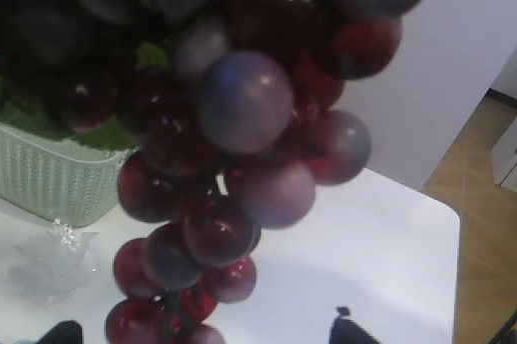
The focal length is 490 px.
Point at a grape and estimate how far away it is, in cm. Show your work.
Location: (246, 100)
Edge pixels: (245, 52), (245, 152)
Size in pixels = 152 - 52 = 100 px
Actual size ~ 1.9 cm
Depth = focal length * actual size / size in pixels = 490 * 1.9 / 100 = 9.3 cm
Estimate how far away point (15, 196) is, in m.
0.484
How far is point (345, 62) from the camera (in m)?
0.103
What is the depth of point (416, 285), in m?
0.568
